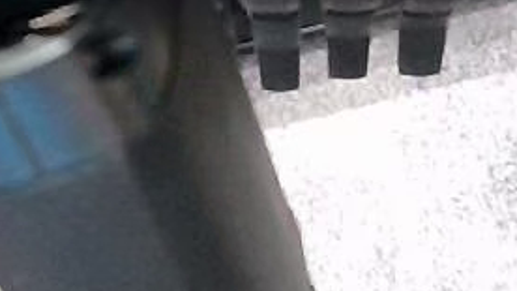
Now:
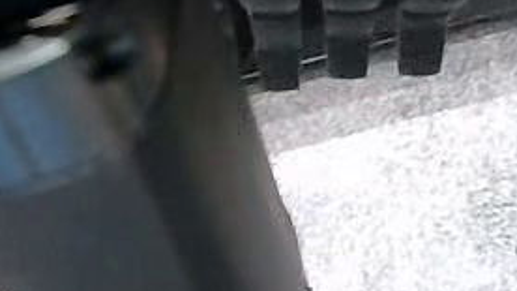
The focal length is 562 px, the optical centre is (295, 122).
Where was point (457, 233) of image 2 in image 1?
[477, 209]
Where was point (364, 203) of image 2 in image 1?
[377, 177]
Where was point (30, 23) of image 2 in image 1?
on the gripper
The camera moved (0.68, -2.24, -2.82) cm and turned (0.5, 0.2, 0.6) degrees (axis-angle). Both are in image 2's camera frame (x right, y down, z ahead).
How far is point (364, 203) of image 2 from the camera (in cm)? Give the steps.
Match in image 1: (377, 177)
Lens distortion: small
Corrected for the turn = (377, 177) rotated by (-0.5, -0.2, -0.6) degrees = (376, 181)
Disparity in y = 181 - 203 = -22 px
Pixels from centre = 181 - 122 = 59 px
Depth = (focal length × move down - pixels from centre × move ahead) / disparity = (562 × (-2.24) - 59 × (-2.82)) / (-22) = (-1258.88 - (-166.38)) / (-22) = -1092.5 / (-22) = 49.7 cm
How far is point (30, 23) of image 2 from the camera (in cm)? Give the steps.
Match in image 1: it moves with the camera, so can't triangulate
Depth by eye ≈ 5.8 cm
